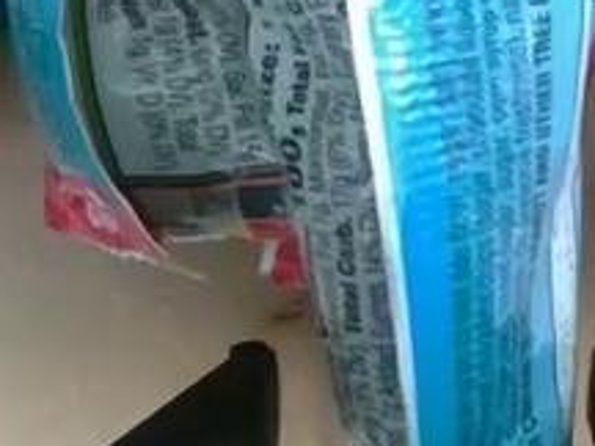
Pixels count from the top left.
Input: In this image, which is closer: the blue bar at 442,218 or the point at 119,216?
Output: blue bar at 442,218
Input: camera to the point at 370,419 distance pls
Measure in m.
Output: 0.071
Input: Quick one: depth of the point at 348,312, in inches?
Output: 2.7
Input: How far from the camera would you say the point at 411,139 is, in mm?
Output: 62
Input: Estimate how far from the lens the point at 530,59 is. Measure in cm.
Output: 6.6
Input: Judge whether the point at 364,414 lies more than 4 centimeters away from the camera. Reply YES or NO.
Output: YES.
